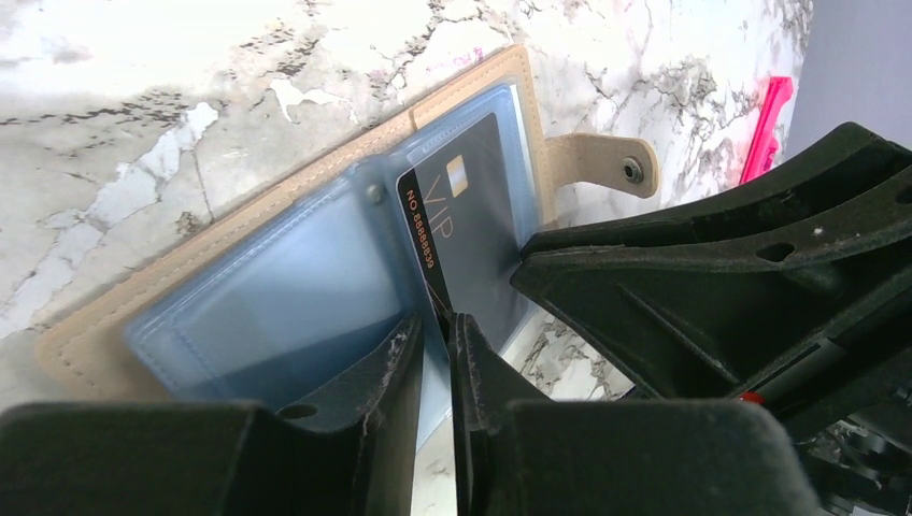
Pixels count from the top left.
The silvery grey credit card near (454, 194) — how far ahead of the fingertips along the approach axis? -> about 3.1 cm
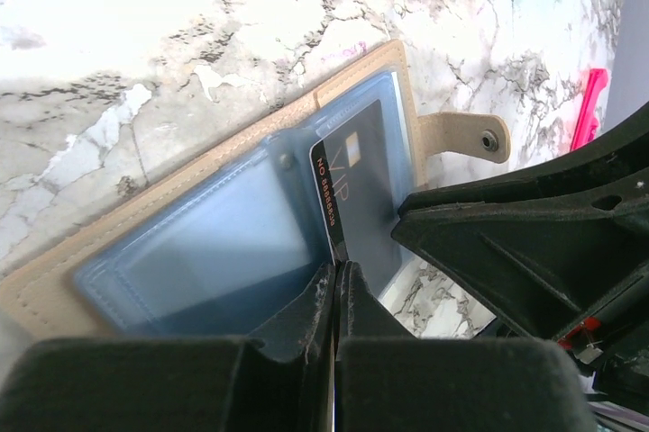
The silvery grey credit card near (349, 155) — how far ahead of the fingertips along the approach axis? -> about 3.1 cm
